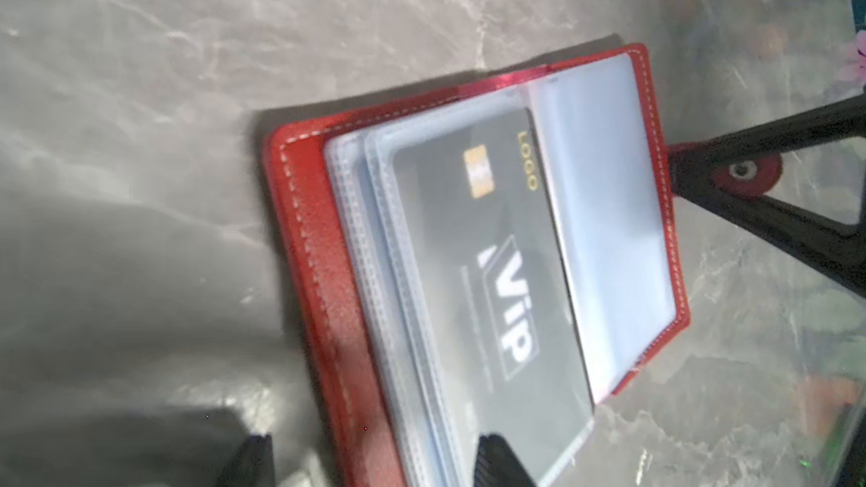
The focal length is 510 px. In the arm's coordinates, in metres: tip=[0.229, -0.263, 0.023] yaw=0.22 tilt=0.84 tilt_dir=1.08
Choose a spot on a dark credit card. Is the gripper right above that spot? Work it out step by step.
Dark credit card: pixel (469, 179)
Going straight down, the gripper lands at: (342, 448)
Offset right in the image: about 0.034 m
Offset up in the image: about 0.054 m
Image right, in the arm's axes = (cos(yaw), sin(yaw)) = (cos(0.22), sin(0.22)) = (0.976, 0.218)
Image up, in the arm's axes = (-sin(yaw), cos(yaw)) = (-0.218, 0.976)
Move = offset right * image right + offset up * image up = 0.034 * (0.976, 0.218) + 0.054 * (-0.218, 0.976) = (0.021, 0.060) m
Goal = tip + move = (0.229, -0.263) + (0.021, 0.060) = (0.250, -0.203) m
Length of the move = sqrt(0.021^2 + 0.060^2) = 0.064 m
Lined up (within 0.02 m)? 0.064 >= 0.02, so no
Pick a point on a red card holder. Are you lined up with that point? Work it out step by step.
Red card holder: pixel (338, 339)
Going straight down, the gripper lands at: (342, 448)
Offset right in the image: about -0.001 m
Offset up in the image: about 0.021 m
Image right, in the arm's axes = (cos(yaw), sin(yaw)) = (cos(0.22), sin(0.22)) = (0.976, 0.218)
Image up, in the arm's axes = (-sin(yaw), cos(yaw)) = (-0.218, 0.976)
Move = offset right * image right + offset up * image up = -0.001 * (0.976, 0.218) + 0.021 * (-0.218, 0.976) = (-0.006, 0.020) m
Goal = tip + move = (0.229, -0.263) + (-0.006, 0.020) = (0.223, -0.243) m
Length of the move = sqrt((-0.006)^2 + 0.020^2) = 0.021 m
Lined up (within 0.02 m)? 0.021 >= 0.02, so no
